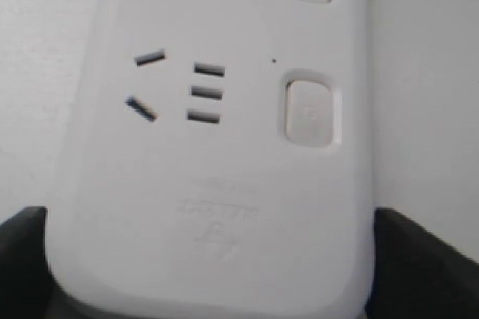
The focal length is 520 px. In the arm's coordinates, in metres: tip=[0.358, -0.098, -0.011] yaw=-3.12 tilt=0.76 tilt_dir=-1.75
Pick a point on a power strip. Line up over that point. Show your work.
Power strip: pixel (212, 205)
Where the gripper would land: (213, 268)
Gap right in the picture ≈ -0.006 m
Gap up in the picture ≈ 0.008 m
Picture right, in the arm's axes = (cos(yaw), sin(yaw)) = (cos(-3.12), sin(-3.12)) = (-1.000, -0.022)
Picture up, in the arm's axes = (-sin(yaw), cos(yaw)) = (0.022, -1.000)
Move = gap right × picture right + gap up × picture up = -0.006 × (-1.000, -0.022) + 0.008 × (0.022, -1.000) = (0.006, -0.008) m
Target = tip + move = (0.358, -0.098) + (0.006, -0.008) = (0.364, -0.106) m
Distance to move = √(0.006² + (-0.008)²) = 0.010 m
Lined up before the move (within 0.02 m)? 0.010 < 0.02, so yes
